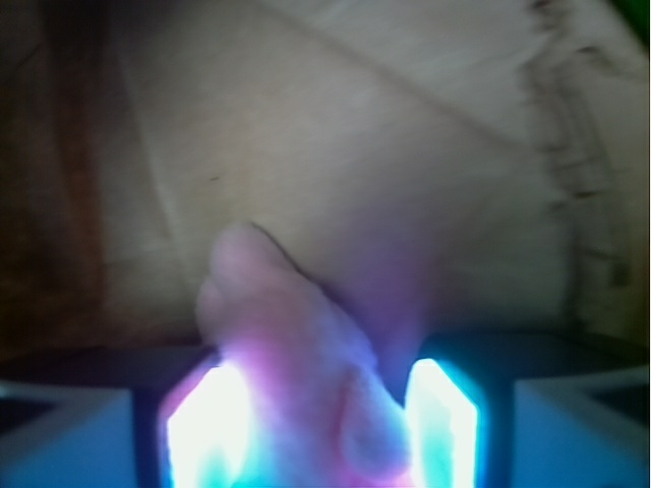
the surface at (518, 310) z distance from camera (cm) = 6.6
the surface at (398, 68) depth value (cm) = 6.1
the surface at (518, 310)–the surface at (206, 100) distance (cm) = 7.8
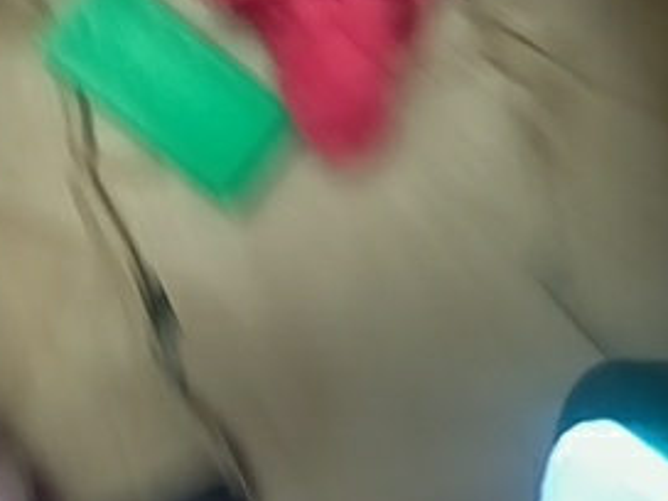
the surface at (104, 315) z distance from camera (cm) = 21.3
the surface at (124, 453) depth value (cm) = 21.6
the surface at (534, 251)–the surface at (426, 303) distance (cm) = 3.0
